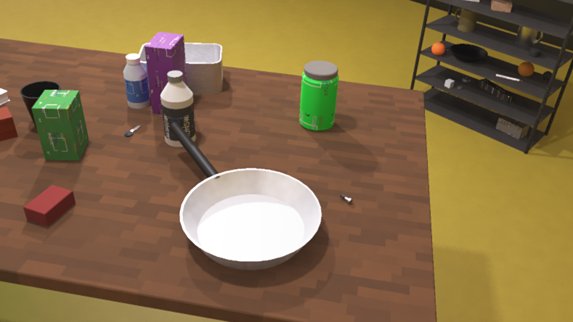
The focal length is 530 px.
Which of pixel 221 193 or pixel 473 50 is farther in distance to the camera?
pixel 473 50

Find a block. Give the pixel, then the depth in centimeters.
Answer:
[49, 205], 92.1 centimeters

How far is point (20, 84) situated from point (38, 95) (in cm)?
20.3

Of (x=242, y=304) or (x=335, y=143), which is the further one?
(x=335, y=143)

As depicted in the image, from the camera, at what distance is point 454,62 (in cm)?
259.3

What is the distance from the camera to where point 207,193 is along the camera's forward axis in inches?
38.15

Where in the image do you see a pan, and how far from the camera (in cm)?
[247,213], 96.2 cm

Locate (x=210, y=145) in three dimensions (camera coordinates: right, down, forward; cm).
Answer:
(-16.3, -3.4, 114.4)

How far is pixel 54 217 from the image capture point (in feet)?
3.043

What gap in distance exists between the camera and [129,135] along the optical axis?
1.158 meters

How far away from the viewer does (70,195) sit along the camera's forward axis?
3.129 ft

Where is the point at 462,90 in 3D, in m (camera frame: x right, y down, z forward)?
(0.897, -0.360, 2.659)

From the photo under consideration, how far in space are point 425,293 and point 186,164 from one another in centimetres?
53.4

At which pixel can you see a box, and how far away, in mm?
(61, 125), 1030 mm

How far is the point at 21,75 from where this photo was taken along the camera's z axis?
1.369 metres

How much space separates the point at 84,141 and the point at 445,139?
187.4 centimetres

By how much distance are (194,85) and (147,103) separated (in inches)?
4.91

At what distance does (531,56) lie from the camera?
7.635ft

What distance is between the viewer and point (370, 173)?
3.555 ft
